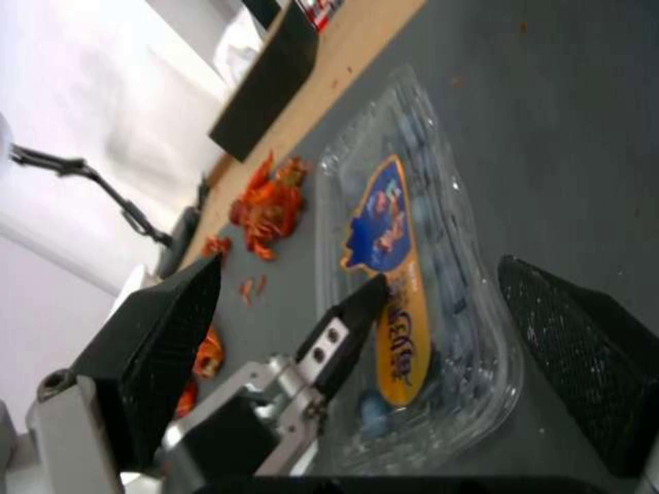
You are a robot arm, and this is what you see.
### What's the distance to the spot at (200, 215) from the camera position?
74.4 cm

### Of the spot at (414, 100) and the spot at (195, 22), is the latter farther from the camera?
yep

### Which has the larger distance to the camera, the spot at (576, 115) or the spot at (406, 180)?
the spot at (406, 180)

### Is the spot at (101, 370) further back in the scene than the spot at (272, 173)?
nope

